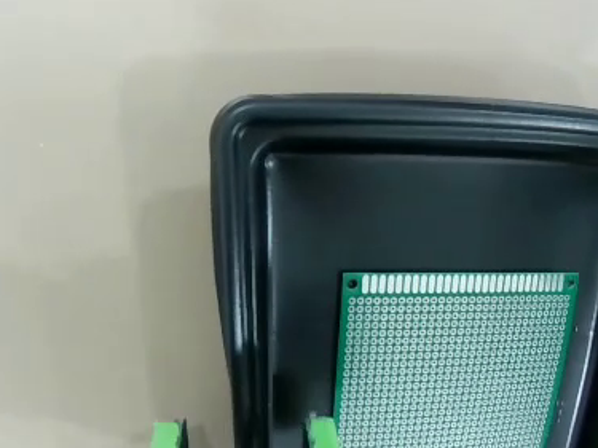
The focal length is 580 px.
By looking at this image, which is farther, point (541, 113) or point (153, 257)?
point (153, 257)

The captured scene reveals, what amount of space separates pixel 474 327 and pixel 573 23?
103 millimetres

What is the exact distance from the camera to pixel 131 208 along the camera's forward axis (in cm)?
15.3

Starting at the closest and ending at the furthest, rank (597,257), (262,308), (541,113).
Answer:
1. (541,113)
2. (262,308)
3. (597,257)

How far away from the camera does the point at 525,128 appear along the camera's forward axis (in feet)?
0.446

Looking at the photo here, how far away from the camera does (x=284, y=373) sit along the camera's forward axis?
16.7cm

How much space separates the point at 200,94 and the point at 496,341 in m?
0.118

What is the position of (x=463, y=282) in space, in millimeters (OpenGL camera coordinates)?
(50, -17, -170)

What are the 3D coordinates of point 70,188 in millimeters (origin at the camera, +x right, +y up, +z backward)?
(-62, 10, -150)

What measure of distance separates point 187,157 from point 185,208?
0.014m

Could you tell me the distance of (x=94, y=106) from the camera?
14.7 cm

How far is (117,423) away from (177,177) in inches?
3.06

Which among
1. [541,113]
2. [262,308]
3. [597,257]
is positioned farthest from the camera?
[597,257]

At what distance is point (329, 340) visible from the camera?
0.548ft

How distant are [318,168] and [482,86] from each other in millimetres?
56

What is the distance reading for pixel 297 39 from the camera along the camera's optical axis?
0.500 ft

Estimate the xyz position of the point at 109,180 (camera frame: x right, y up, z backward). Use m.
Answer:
(-0.051, 0.012, -0.151)

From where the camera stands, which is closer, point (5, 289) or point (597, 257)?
point (5, 289)

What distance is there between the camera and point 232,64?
0.495ft

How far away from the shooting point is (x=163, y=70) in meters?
0.149

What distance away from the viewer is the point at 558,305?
176 mm

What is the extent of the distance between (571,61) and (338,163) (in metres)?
0.084
